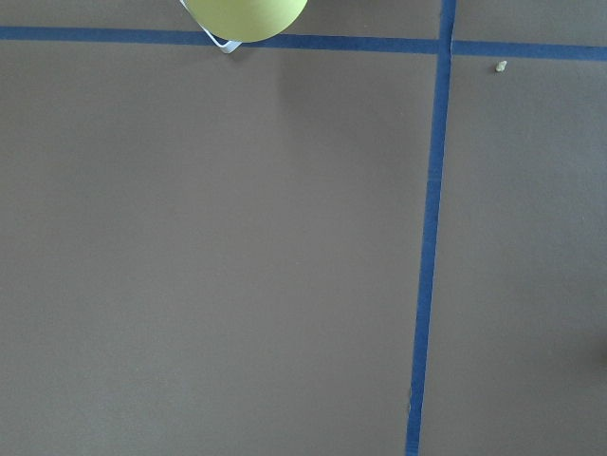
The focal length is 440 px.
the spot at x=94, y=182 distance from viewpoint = 33.5 cm
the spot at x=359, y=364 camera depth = 33.1 cm
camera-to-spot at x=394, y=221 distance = 32.1 cm
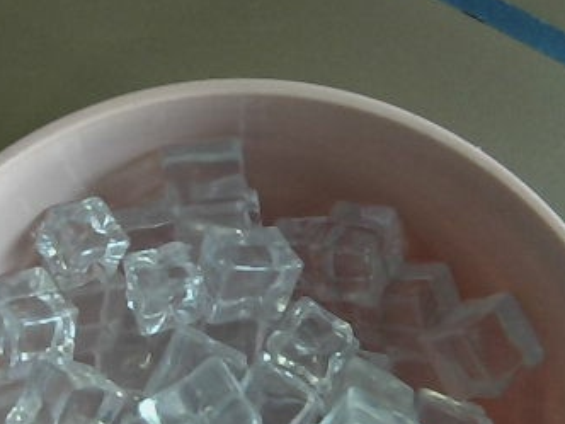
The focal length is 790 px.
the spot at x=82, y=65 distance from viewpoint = 28.1 cm
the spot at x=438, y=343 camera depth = 23.1 cm
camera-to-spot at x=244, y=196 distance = 22.4 cm
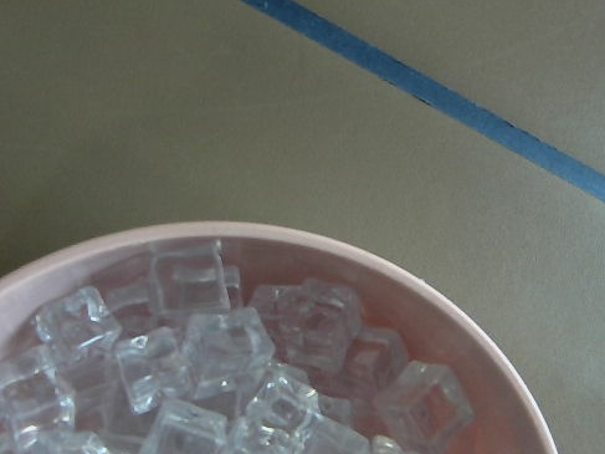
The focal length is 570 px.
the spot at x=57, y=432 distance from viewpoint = 18.6 cm
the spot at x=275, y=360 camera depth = 20.0 cm
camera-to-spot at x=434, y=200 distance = 25.0 cm
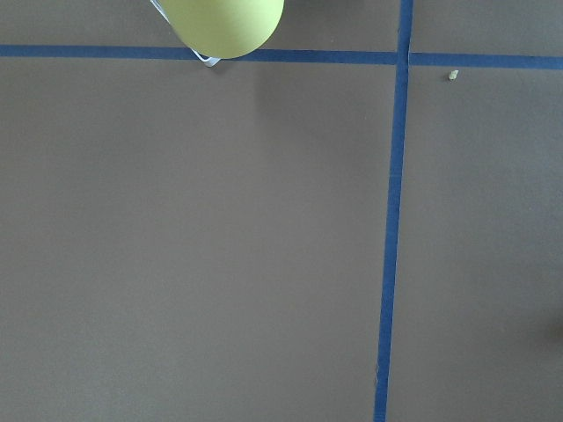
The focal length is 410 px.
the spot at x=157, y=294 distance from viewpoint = 35.0 cm
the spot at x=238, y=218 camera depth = 34.0 cm
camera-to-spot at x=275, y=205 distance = 33.7 cm
